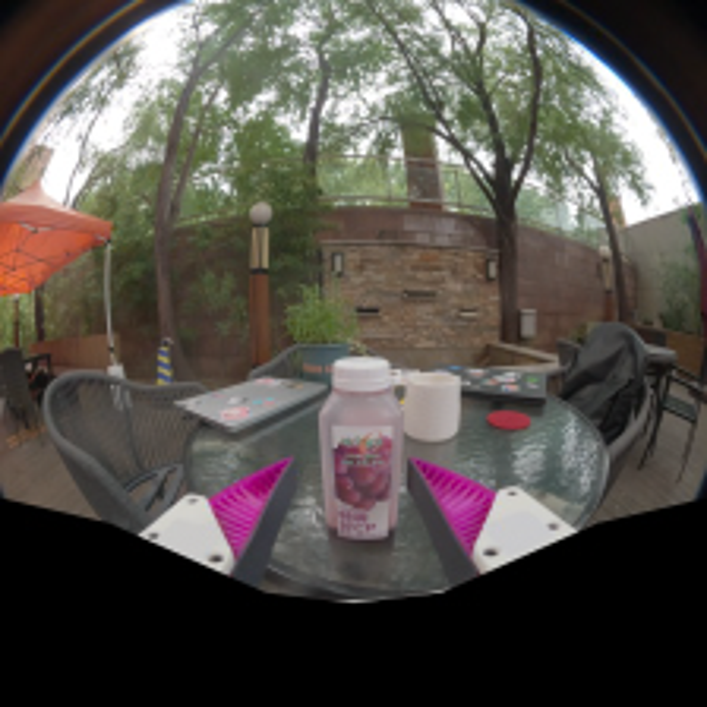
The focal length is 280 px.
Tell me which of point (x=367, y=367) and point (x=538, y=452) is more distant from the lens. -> point (x=538, y=452)
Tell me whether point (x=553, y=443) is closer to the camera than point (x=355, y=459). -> no
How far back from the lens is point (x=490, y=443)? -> 38.5 cm
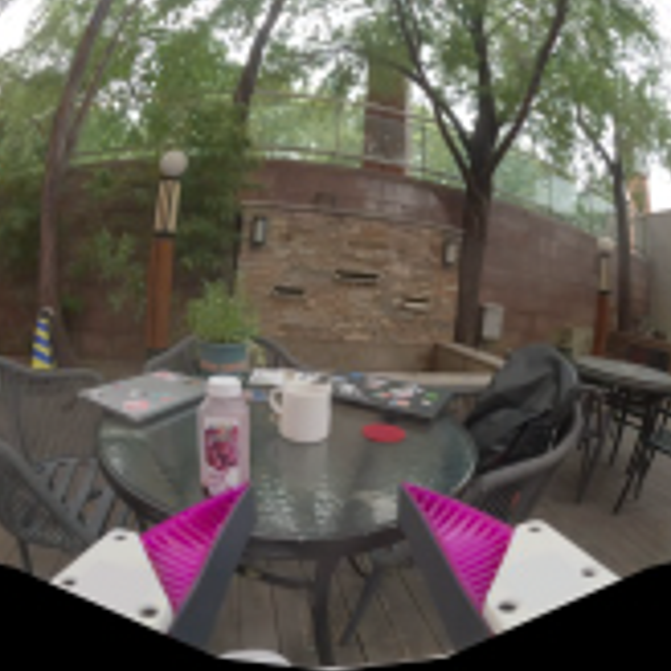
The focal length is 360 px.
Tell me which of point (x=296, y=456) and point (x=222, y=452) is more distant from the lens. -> point (x=296, y=456)
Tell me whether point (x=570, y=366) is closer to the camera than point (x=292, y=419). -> no
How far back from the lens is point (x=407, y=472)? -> 54.8 cm
